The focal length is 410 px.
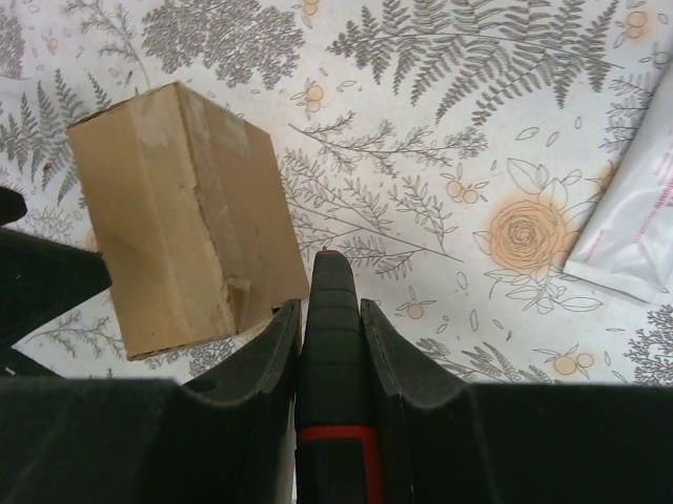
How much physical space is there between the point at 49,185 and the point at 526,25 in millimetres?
347

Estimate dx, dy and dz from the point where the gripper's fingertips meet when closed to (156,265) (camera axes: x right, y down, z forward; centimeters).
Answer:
(-7.6, -1.6, 2.7)

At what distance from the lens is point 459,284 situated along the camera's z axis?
0.245 metres

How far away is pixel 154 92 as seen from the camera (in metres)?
0.171

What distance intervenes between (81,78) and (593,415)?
14.60 inches

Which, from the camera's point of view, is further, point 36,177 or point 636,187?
point 36,177

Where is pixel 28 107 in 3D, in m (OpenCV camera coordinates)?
(-0.238, -0.116, 0.316)

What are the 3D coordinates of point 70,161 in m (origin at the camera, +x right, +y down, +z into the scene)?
(-0.201, -0.072, 0.310)

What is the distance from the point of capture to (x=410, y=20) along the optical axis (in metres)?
0.241

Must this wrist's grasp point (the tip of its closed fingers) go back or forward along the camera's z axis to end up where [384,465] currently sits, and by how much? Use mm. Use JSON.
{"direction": "back", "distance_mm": 68}

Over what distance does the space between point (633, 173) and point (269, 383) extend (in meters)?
0.217

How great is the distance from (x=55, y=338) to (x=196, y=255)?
0.237m

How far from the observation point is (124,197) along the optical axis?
178 mm

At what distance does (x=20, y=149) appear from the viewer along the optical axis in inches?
12.64

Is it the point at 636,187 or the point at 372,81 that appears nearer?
the point at 636,187

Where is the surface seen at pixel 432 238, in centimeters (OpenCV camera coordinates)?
(5.7, -1.1, 24.7)

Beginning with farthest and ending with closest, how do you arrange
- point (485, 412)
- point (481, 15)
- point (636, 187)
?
point (481, 15), point (636, 187), point (485, 412)

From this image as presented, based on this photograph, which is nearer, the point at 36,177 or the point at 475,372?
the point at 475,372

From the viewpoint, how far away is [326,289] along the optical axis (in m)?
0.142

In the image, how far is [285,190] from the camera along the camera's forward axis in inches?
10.56

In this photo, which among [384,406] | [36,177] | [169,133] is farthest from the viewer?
[36,177]

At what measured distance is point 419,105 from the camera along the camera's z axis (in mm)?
244

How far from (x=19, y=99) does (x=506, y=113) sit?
356 millimetres

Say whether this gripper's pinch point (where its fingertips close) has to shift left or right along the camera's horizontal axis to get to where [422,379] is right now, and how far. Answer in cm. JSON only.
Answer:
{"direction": "right", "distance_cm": 1.8}

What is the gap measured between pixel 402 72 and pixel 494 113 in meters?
0.059

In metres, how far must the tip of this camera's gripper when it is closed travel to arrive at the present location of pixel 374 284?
0.112

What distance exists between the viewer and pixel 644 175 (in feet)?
0.664
